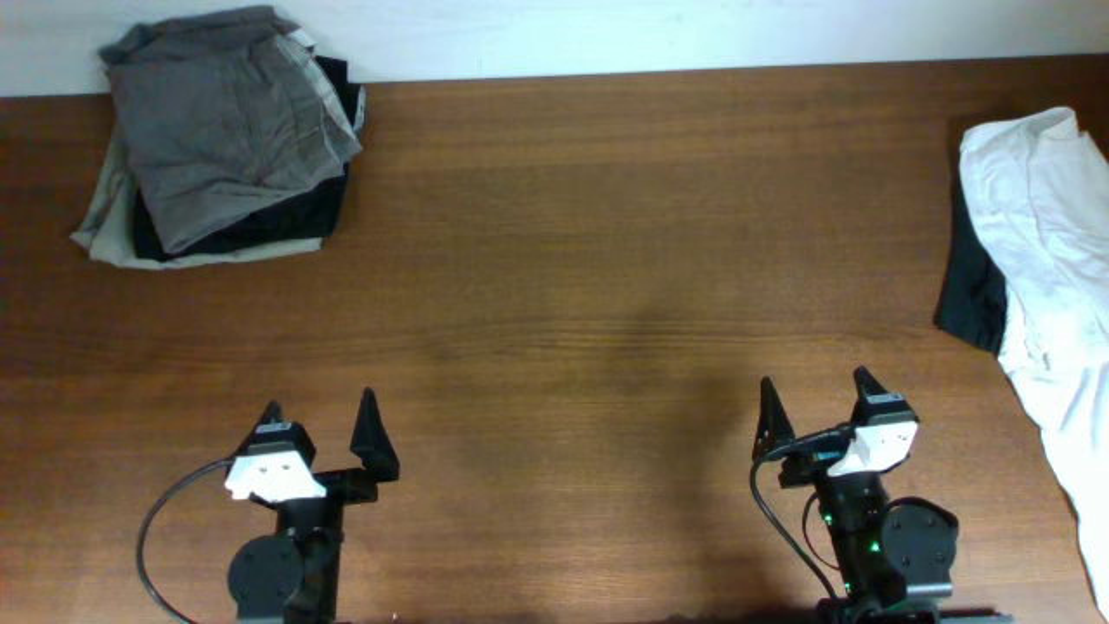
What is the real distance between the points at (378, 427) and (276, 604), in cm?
20.3
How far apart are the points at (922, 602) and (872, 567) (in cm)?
4.3
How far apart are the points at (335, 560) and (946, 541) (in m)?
0.496
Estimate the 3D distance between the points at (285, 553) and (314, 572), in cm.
3.4
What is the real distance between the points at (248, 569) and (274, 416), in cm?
20.1
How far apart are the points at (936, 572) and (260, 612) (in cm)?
50.0
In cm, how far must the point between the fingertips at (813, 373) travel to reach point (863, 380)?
4.8
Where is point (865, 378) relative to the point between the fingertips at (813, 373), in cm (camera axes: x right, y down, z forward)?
4.8, 0.5, -0.7
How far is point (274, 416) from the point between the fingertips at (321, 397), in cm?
5.0
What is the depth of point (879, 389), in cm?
74.8
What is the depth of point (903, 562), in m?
0.592
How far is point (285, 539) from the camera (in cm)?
60.4
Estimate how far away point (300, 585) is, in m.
0.595
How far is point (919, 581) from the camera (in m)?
0.586
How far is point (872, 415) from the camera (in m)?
0.771
